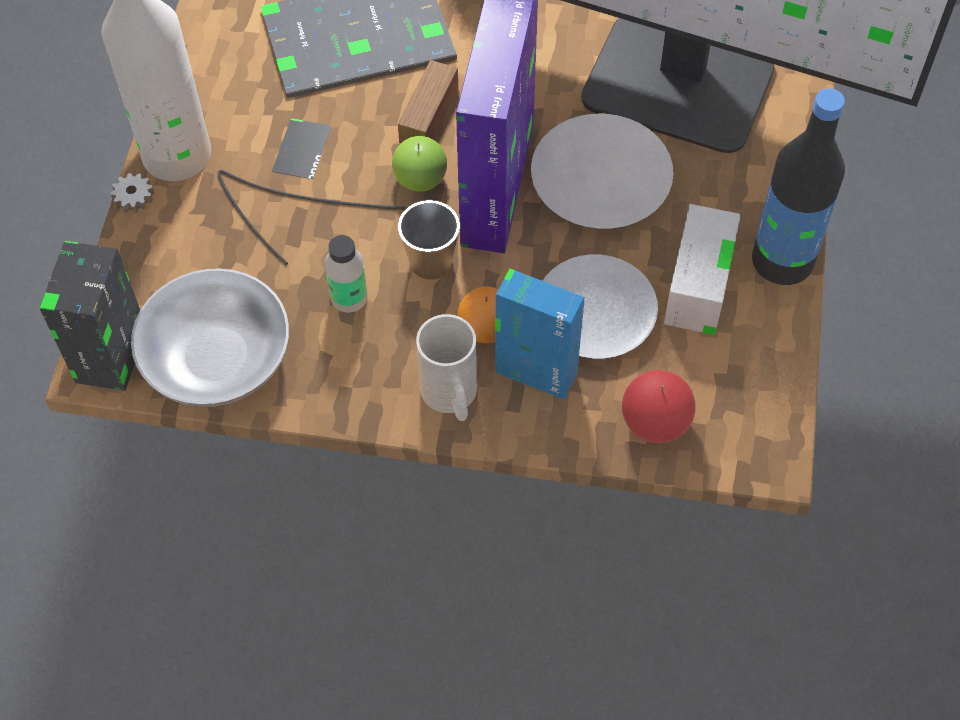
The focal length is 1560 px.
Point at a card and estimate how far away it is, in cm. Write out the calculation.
Position in the image: (301, 148)
Endpoints: (282, 141), (320, 155)
Size in the image = sqrt((320 - 282)^2 + (155 - 141)^2) = 40 px
Actual size ≈ 5.4 cm
Depth = focal length * actual size / size in the image = 1560 * 5.4 / 40 = 210.6 cm
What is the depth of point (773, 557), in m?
2.627
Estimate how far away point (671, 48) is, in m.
1.976
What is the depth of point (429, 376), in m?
1.722
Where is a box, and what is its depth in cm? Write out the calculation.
Position in the image: (702, 269)
Endpoints: (689, 329), (714, 209)
Size in the image = sqrt((714 - 689)^2 + (329 - 209)^2) = 123 px
Actual size ≈ 14.5 cm
Depth = focal length * actual size / size in the image = 1560 * 14.5 / 123 = 183.9 cm
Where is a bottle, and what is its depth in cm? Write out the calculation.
Position in the image: (345, 275)
Endpoints: (327, 276), (363, 270)
Size in the image = sqrt((363 - 327)^2 + (276 - 270)^2) = 36 px
Actual size ≈ 4.2 cm
Depth = focal length * actual size / size in the image = 1560 * 4.2 / 36 = 182.0 cm
